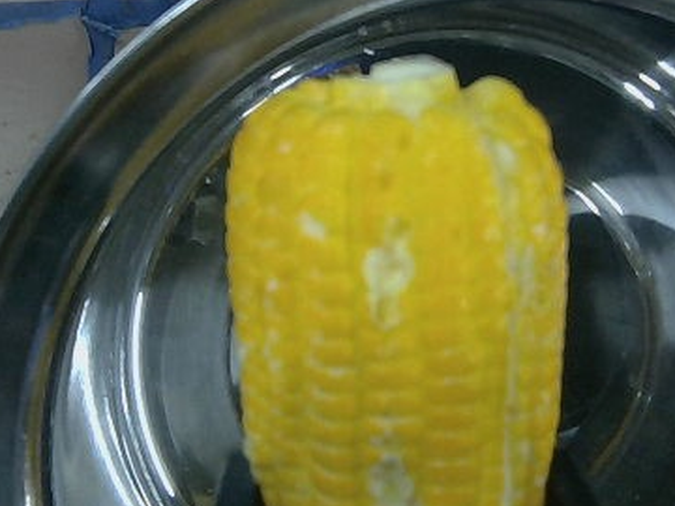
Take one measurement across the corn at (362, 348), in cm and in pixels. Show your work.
Physical size: about 5.2 cm
Endpoints: (237, 348), (563, 348)
Apparent size = 563 - 237 = 326 px
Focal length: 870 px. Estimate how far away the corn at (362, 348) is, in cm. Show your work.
Distance = focal length * physical size / apparent size = 870 * 5.2 / 326 = 13.9 cm
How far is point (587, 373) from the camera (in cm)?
27.6
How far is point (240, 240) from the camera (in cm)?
13.3
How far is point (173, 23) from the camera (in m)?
0.158
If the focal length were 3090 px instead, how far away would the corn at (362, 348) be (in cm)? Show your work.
Distance = focal length * physical size / apparent size = 3090 * 5.2 / 326 = 49.3 cm
